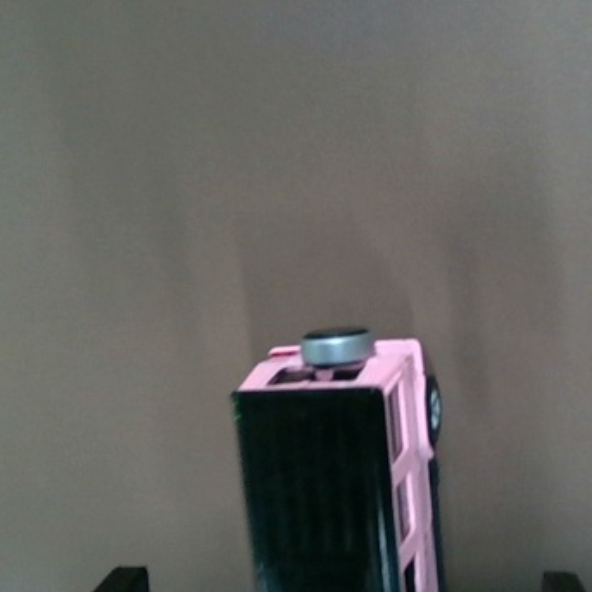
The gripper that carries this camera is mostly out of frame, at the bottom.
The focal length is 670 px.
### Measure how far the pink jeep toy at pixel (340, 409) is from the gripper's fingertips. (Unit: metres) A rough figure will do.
approx 0.04 metres

